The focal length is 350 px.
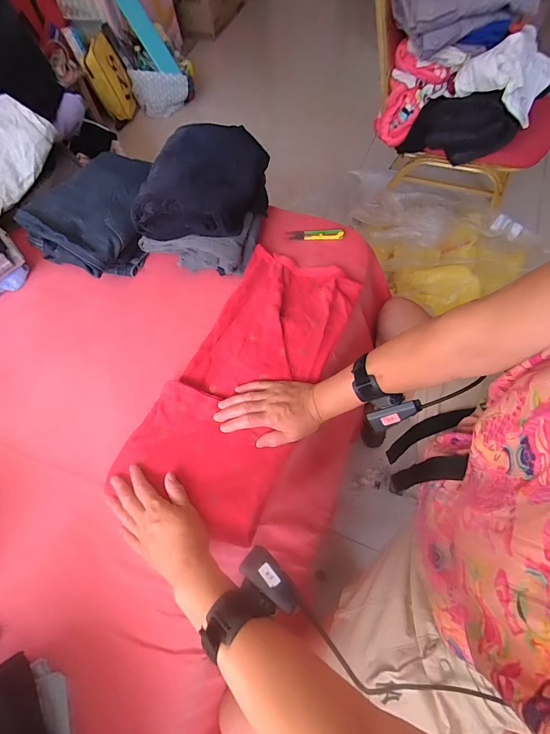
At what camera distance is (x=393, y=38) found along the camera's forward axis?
3.012 ft

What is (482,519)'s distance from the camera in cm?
31.8

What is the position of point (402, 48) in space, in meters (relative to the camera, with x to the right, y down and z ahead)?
(0.345, -0.858, 0.946)

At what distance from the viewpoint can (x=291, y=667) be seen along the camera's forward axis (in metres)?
0.295

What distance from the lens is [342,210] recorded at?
1404 mm

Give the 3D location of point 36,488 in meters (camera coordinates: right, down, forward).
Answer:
(-0.356, 0.182, 0.524)

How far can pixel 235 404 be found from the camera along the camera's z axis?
1.751ft

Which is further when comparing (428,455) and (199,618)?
(428,455)

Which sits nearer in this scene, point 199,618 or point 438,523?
point 199,618

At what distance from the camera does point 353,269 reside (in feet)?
2.302

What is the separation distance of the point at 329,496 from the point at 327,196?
1.167m

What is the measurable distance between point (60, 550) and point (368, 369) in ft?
1.580

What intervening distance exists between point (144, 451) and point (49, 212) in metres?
0.471

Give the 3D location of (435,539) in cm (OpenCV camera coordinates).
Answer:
(19.3, 20.8, 42.3)

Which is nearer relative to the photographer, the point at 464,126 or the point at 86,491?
the point at 86,491

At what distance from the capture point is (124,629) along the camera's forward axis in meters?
0.433

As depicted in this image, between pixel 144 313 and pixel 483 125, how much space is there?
39.98 inches

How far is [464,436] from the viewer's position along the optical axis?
0.470 meters

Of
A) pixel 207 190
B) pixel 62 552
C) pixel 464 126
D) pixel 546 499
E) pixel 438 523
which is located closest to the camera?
pixel 546 499

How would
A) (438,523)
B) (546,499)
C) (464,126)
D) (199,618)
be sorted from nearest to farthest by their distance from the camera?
(546,499), (199,618), (438,523), (464,126)

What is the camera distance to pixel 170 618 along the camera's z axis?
0.439 metres

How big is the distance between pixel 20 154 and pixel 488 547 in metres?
1.033

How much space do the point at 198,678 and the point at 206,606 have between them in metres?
0.188
